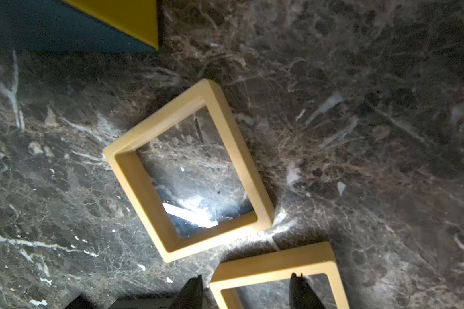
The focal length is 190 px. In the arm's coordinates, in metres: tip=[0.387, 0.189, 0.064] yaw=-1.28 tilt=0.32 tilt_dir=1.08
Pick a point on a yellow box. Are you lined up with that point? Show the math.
Yellow box: pixel (205, 94)
Spot straight below the gripper: (260, 231)
Offset right in the picture ≈ -0.029 m
Offset up in the picture ≈ 0.087 m
Picture right, in the arm's axes = (cos(yaw), sin(yaw)) = (cos(-1.28), sin(-1.28)) = (0.287, -0.958)
Picture up, in the arm's axes = (-sin(yaw), cos(yaw)) = (0.958, 0.287)
Move = offset right * picture right + offset up * picture up = -0.029 * (0.287, -0.958) + 0.087 * (0.958, 0.287) = (0.075, 0.053) m
New position = tip + move = (0.387, 0.189) + (0.075, 0.053) = (0.462, 0.242) m
Distance to move = sqrt(0.075^2 + 0.053^2) = 0.092 m
Lined up (within 0.02 m)? 0.092 >= 0.02, so no
